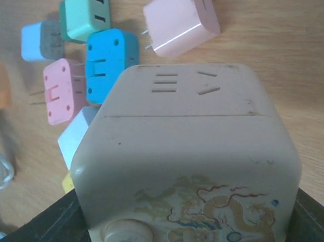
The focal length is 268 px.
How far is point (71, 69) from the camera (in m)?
0.264
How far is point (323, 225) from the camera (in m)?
0.062
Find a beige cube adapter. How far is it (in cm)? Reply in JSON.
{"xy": [185, 134], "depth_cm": 6.7}
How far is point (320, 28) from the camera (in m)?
0.150
